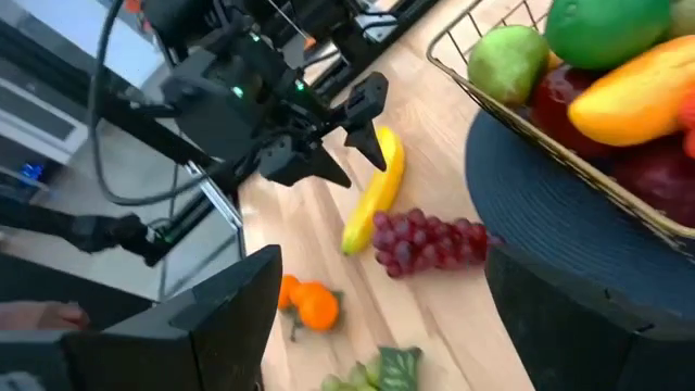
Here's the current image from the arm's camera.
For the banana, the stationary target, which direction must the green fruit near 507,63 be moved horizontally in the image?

left

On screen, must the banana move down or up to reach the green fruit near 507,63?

up

